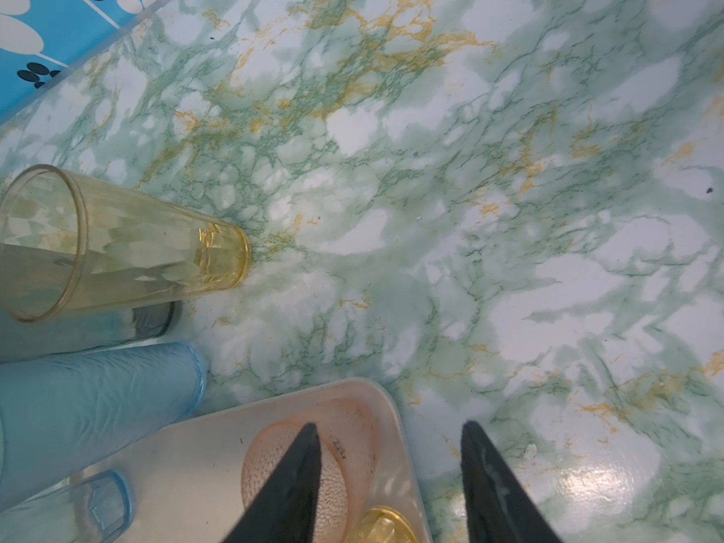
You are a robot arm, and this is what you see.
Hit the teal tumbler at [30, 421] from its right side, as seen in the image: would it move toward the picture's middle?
no

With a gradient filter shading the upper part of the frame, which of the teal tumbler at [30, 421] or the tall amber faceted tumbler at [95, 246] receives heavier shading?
the tall amber faceted tumbler

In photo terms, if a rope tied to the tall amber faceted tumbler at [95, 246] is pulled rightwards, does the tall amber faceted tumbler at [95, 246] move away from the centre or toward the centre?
toward the centre

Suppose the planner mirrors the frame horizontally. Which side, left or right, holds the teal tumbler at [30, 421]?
right

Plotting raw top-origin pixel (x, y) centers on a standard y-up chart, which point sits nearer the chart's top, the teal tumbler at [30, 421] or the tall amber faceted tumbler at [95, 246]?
the teal tumbler

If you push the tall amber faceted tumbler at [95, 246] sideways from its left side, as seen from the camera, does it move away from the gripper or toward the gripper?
toward the gripper

